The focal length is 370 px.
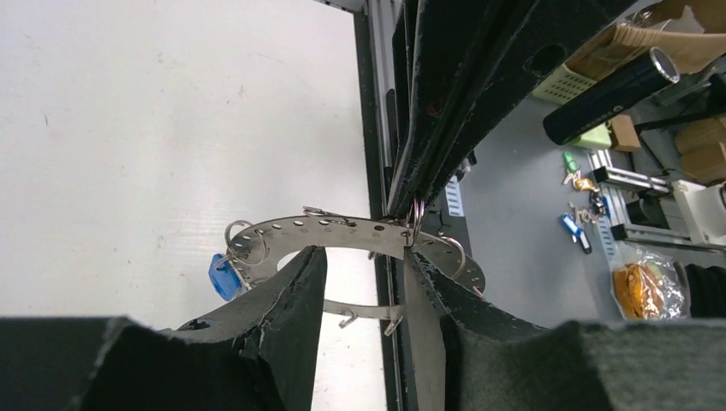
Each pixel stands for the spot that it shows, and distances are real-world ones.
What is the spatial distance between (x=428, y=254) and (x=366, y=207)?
0.323 metres

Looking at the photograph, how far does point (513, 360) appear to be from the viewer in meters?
0.045

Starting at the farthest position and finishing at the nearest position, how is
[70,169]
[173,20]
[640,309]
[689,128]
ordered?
[689,128], [640,309], [173,20], [70,169]

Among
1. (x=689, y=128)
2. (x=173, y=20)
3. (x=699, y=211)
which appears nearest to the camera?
(x=173, y=20)

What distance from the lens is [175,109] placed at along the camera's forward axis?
0.417 meters

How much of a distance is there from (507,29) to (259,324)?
3.64 inches

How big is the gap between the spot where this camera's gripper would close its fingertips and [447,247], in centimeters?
4.0

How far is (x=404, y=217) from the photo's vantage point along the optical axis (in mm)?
152

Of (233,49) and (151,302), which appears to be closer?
(151,302)

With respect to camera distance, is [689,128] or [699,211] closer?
[699,211]

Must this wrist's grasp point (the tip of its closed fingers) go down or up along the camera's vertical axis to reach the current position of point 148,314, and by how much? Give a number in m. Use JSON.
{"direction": "down", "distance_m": 0.078}

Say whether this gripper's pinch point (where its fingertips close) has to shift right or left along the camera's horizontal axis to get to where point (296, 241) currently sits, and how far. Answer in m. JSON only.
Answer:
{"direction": "left", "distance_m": 0.030}

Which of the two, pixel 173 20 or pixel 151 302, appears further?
pixel 173 20

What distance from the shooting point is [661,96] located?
3.465m

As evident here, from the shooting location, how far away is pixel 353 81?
21.91 inches

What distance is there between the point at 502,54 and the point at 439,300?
6.8cm

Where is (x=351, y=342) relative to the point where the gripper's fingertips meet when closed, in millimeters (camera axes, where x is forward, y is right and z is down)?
(264, -17, 131)

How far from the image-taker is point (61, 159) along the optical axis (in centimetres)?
34.9

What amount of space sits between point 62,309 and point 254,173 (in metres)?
0.217

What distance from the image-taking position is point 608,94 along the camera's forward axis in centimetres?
64.5

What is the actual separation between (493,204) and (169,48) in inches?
19.83

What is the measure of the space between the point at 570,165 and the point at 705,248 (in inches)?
17.02

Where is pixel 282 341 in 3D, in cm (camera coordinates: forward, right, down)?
(7.8, -1.8, 2.8)

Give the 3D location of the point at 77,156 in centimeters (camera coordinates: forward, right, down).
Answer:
(35.6, -28.2, -5.1)

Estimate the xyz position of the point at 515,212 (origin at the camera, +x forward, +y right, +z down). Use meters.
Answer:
(0.619, 0.247, 0.006)

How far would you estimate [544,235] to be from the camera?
0.633m

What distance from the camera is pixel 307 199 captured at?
451mm
